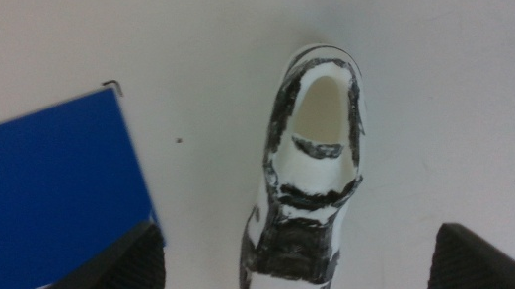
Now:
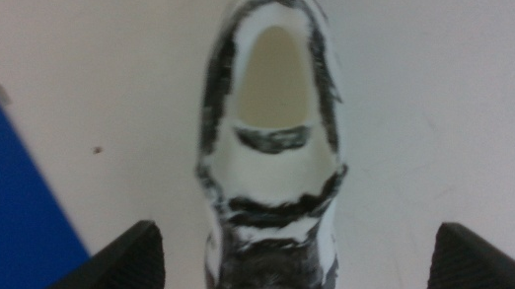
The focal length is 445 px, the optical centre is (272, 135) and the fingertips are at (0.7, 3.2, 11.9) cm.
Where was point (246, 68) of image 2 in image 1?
[303, 100]
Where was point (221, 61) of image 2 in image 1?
[288, 93]
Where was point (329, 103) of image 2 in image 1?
[356, 133]
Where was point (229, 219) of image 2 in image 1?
[279, 198]
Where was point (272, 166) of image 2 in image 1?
[314, 167]
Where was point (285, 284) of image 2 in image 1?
[305, 254]
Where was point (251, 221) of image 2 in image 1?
[293, 202]
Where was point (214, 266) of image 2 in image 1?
[255, 234]
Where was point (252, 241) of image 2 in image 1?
[290, 217]
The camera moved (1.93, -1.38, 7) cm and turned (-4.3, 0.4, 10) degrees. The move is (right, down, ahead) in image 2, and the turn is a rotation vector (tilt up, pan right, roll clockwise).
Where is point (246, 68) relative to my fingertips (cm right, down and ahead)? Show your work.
Same point in image 1: (303, 100)
Lens distortion: small
Without the rotation = (303, 100) rotated by (4.3, -0.4, -10) degrees = (291, 62)
Disparity in x = 291 - 246 = 45 px
Pixels from centre = 291 - 272 = 19 px
Depth = (focal length * move right - pixels from centre * move ahead) / disparity = (445 * 1.93 - 19 * 7) / 45 = (858.85 - 133) / 45 = 725.85 / 45 = 16.1 cm
Right of the camera = (x - centre x) * depth / focal length = (246 - 272) * 16.1 / 445 = -0.9 cm
Down from the camera = (y - centre y) * depth / focal length = (68 - 135) * 16.1 / 445 = -2.4 cm
Offset = (right, down, depth) - fingertips = (-0.9, -2.4, 16.1) - (0.7, 3.2, 11.9) = (-1.6, -5.6, 4.2) cm
Would closing now pinch that exact spot? no
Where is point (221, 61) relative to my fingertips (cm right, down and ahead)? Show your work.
Same point in image 1: (288, 93)
Lens distortion: small
Without the rotation = (288, 93) rotated by (4.3, -0.4, -10) degrees = (275, 57)
Disparity in x = 275 - 221 = 54 px
Pixels from centre = 275 - 272 = 3 px
Depth = (focal length * move right - pixels from centre * move ahead) / disparity = (445 * 1.93 - 3 * 7) / 54 = (858.85 - 21) / 54 = 837.85 / 54 = 15.5 cm
Right of the camera = (x - centre x) * depth / focal length = (221 - 272) * 15.5 / 445 = -1.8 cm
Down from the camera = (y - centre y) * depth / focal length = (61 - 135) * 15.5 / 445 = -2.6 cm
Offset = (right, down, depth) - fingertips = (-1.8, -2.6, 15.5) - (0.7, 3.2, 11.9) = (-2.5, -5.8, 3.6) cm
Would closing now pinch that exact spot? no
